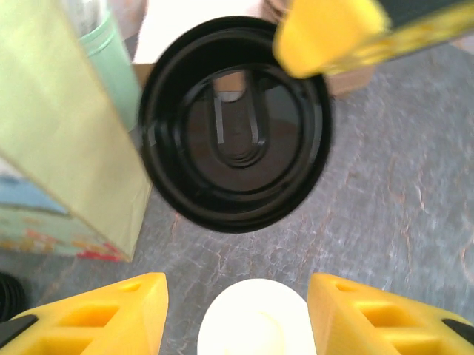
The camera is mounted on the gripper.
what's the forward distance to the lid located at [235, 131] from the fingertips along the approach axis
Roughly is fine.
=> roughly 6 centimetres
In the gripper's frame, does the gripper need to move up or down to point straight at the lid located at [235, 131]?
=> up
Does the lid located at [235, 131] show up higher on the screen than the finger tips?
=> yes
